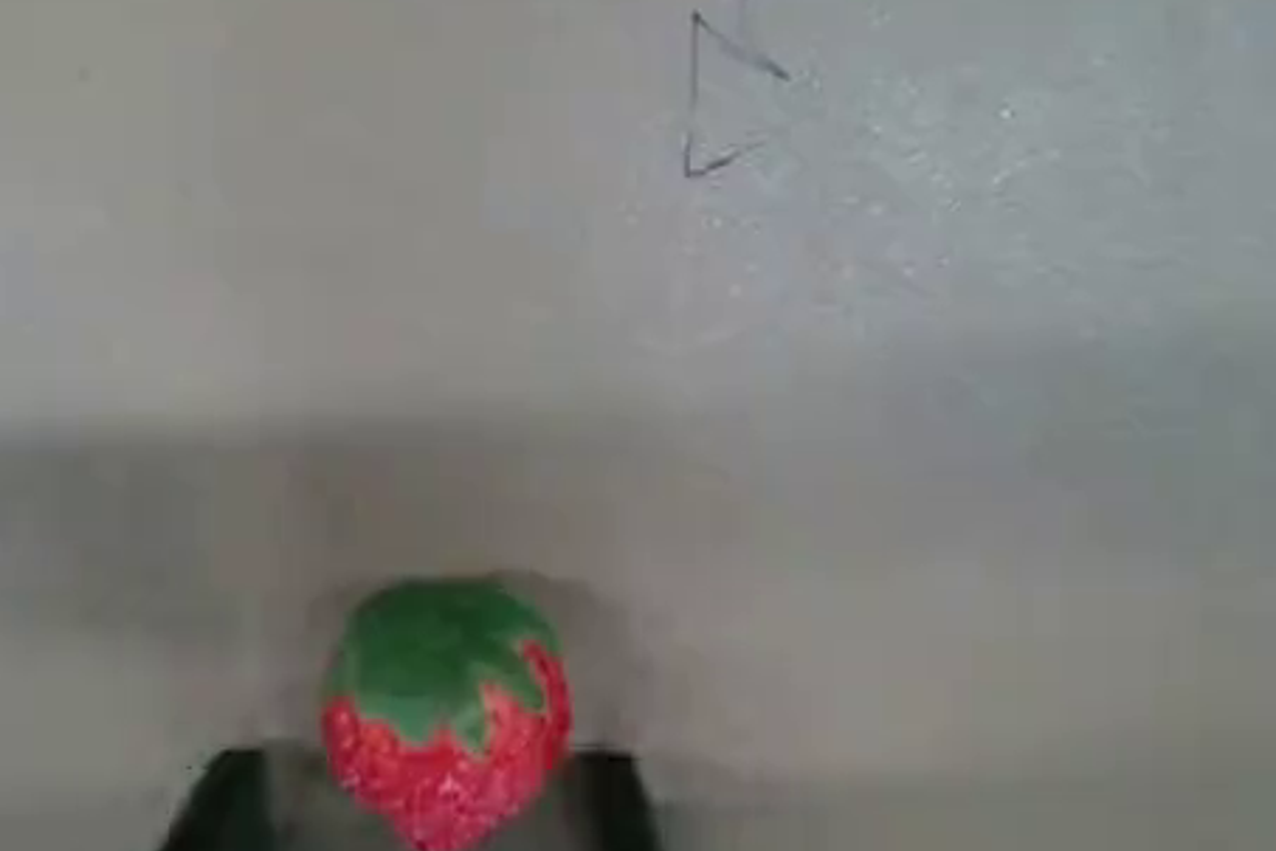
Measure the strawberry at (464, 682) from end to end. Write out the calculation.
Real size ≈ 3.4 cm
Endpoints: (351, 796), (538, 609)
Apparent size = √((538 − 351)² + (796 − 609)²) = 264 px
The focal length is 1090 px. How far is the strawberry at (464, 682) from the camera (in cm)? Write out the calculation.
Distance from the camera = focal length × real size ÷ apparent size = 1090 × 3.4 ÷ 264 = 14.0 cm
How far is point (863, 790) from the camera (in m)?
0.155
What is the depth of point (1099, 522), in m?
0.152
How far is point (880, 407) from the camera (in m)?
0.152
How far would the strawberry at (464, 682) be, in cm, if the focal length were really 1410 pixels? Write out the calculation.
Distance from the camera = focal length × real size ÷ apparent size = 1410 × 3.4 ÷ 264 = 18.2 cm
